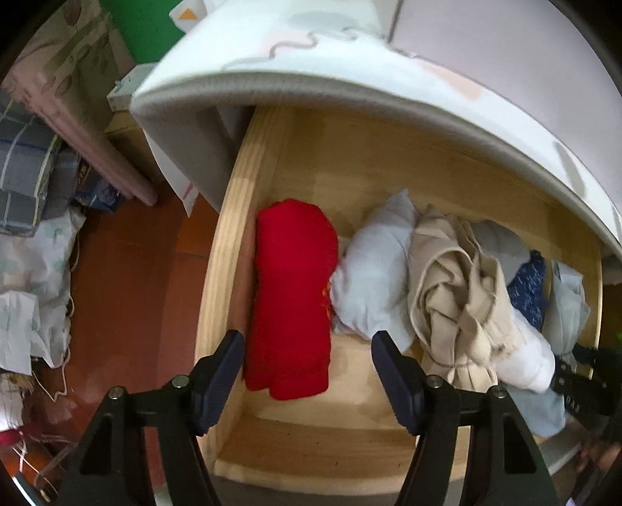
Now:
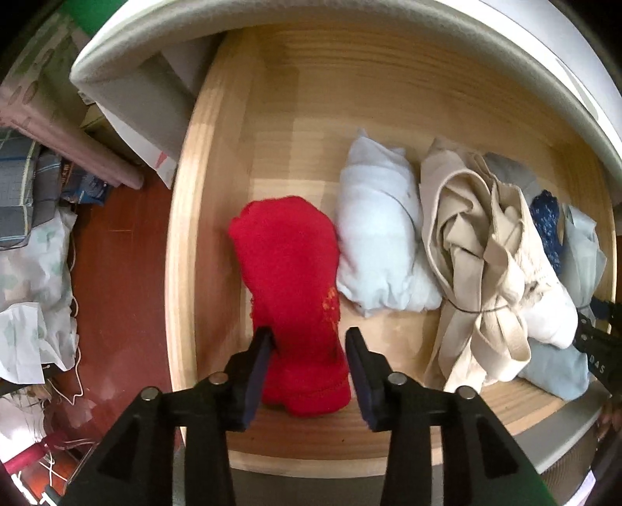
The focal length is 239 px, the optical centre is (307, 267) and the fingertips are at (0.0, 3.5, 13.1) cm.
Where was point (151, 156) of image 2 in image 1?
[181, 185]
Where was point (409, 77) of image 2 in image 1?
[419, 138]
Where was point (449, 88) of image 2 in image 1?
[455, 152]
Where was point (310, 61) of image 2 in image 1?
[335, 116]
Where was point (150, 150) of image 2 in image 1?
[181, 179]
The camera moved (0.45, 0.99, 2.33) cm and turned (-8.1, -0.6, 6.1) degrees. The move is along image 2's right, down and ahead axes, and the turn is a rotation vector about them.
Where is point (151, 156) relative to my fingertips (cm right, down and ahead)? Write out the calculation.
In image 1: (181, 185)
Lens distortion: too large to triangulate
Estimated depth: about 15.3 cm
Right of the camera: about -13.1 cm
Down from the camera: about -9.3 cm
Offset = (right, down, depth) - fingertips = (-13.1, -9.3, 15.3) - (0.0, 3.5, 13.1) = (-13.1, -12.8, 2.2) cm
Between the fingers? no
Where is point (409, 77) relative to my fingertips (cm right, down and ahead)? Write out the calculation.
In image 1: (419, 138)
Lens distortion: too large to triangulate
Estimated depth: about 15.5 cm
Right of the camera: about 9.5 cm
Down from the camera: about -17.8 cm
Offset = (right, down, depth) - fingertips = (9.5, -17.8, 15.5) - (0.0, 3.5, 13.1) = (9.5, -21.3, 2.4) cm
Between the fingers? no
